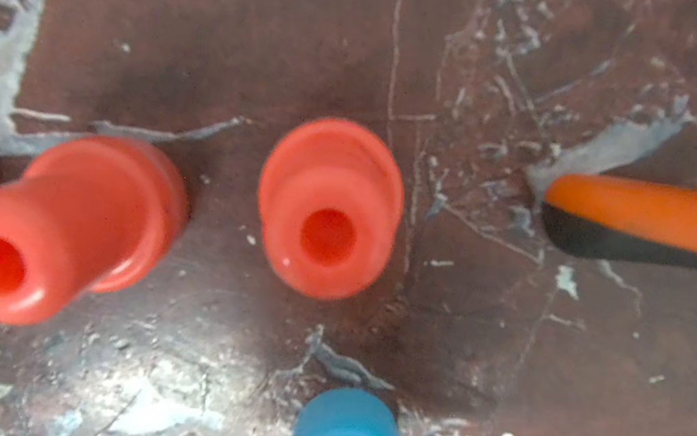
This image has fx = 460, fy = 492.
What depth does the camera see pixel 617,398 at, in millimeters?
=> Around 110 mm.
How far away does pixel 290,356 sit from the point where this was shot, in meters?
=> Its depth is about 0.106 m.
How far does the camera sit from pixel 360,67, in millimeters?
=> Depth: 93 mm.
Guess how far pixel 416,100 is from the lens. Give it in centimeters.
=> Around 9.4 cm.
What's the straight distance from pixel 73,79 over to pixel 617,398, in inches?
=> About 5.4 in.
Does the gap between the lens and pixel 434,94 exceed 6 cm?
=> Yes.
